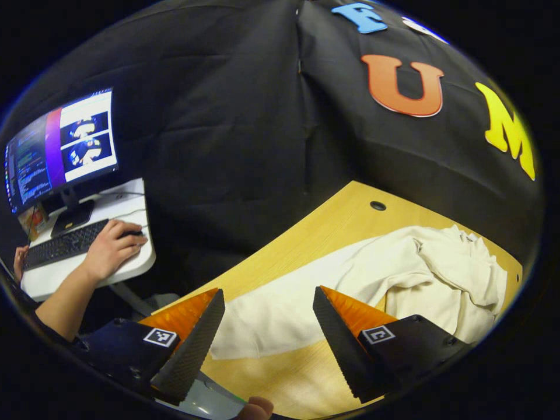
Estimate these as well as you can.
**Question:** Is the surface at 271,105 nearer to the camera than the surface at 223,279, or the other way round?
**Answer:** surface at 223,279

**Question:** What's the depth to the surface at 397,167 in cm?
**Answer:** 54.5

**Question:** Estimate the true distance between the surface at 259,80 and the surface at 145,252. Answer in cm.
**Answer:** 74.9

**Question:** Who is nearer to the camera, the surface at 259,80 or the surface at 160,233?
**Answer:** surface at 259,80

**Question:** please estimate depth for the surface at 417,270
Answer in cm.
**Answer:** 22.7

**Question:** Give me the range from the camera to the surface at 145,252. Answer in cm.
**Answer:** 28.4

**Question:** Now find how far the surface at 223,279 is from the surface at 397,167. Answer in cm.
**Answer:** 64.5

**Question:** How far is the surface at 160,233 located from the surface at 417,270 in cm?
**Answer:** 101.9

